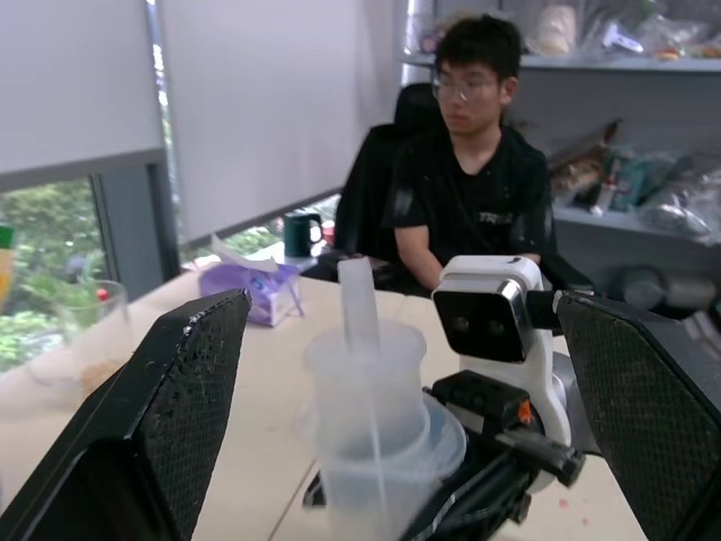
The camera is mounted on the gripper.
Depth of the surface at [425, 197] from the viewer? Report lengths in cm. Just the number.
111.1
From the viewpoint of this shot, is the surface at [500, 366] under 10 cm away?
No.
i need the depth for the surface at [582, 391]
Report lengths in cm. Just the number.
9.3
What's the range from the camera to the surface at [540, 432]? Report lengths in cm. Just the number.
21.3
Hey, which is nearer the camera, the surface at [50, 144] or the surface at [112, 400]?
surface at [112, 400]
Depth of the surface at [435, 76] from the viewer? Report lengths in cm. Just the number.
102.2
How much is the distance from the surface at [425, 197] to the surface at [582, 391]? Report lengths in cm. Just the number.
104.7
